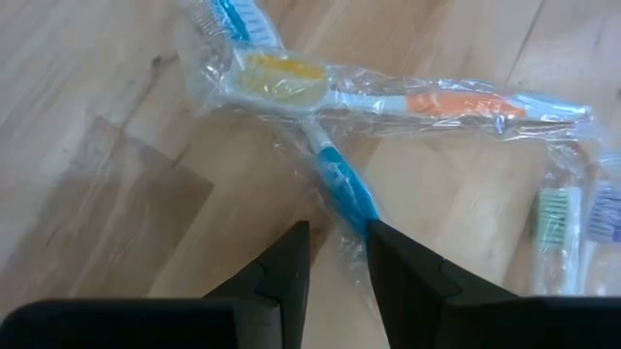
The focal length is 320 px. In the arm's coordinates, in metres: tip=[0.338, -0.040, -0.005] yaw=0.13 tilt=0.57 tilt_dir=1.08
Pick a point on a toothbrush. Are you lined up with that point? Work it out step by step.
Toothbrush: pixel (557, 233)
Going straight down, the gripper lands at: (333, 230)
Error right in the image ≈ 0.114 m
Error up in the image ≈ -0.003 m
Image right, in the arm's axes = (cos(yaw), sin(yaw)) = (cos(0.13), sin(0.13)) = (0.992, 0.130)
Image up, in the arm's axes = (-sin(yaw), cos(yaw)) = (-0.130, 0.992)
Move = error right × image right + error up × image up = 0.114 × (0.992, 0.130) + (-0.003) × (-0.130, 0.992) = (0.113, 0.012) m
New position = tip + move = (0.338, -0.040) + (0.113, 0.012) = (0.451, -0.028) m
Length of the move = √(0.113² + 0.012²) = 0.114 m
Lined up (within 0.02 m)? 0.114 ≥ 0.02, so no
